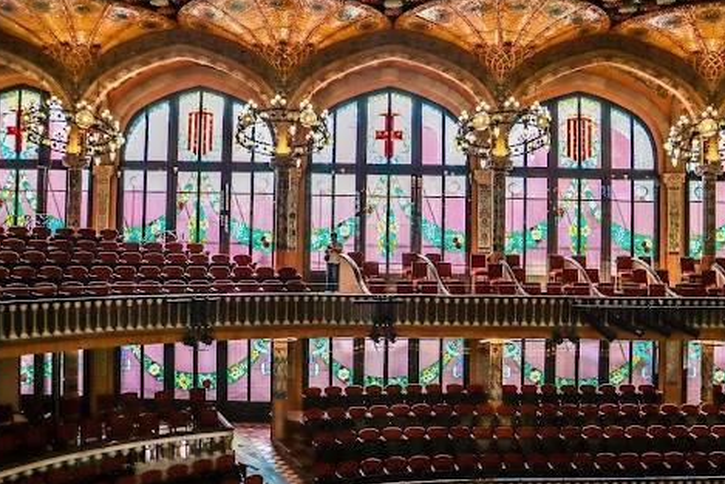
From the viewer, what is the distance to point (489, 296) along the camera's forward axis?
1432 centimetres

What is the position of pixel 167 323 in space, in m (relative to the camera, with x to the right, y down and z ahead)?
(-3.24, 1.36, 13.28)

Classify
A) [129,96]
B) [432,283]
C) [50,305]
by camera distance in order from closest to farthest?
1. [50,305]
2. [432,283]
3. [129,96]

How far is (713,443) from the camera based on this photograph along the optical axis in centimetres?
1499

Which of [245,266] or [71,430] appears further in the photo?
[245,266]

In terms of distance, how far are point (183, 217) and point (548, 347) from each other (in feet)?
30.7

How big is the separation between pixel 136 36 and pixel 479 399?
34.7ft

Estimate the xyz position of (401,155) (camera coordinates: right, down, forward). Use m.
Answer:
(0.96, -2.13, 19.22)

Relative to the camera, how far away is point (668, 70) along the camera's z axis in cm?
1642

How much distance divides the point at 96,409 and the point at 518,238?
411 inches

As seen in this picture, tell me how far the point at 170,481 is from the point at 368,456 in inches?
140

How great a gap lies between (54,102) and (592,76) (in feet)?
40.0

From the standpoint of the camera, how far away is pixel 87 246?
14.9m

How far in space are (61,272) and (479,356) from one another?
8.80 meters

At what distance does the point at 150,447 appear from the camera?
13.7 metres

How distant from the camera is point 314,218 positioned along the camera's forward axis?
756 inches

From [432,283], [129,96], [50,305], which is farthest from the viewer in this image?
[129,96]

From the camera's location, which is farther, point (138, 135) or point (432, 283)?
point (138, 135)

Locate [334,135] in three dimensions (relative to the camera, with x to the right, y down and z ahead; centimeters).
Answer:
(-67, -261, 1912)

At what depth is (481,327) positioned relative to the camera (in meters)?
14.4

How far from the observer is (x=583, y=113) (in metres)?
19.3

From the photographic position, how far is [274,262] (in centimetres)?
1683

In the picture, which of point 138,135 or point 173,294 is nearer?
point 173,294
